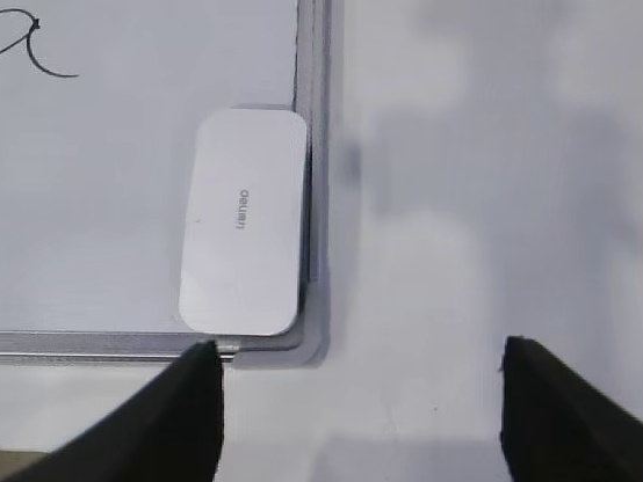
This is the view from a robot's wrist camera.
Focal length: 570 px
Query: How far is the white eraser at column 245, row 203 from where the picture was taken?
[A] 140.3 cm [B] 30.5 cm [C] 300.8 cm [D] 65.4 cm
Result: B
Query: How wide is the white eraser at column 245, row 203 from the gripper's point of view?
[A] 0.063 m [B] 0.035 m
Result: A
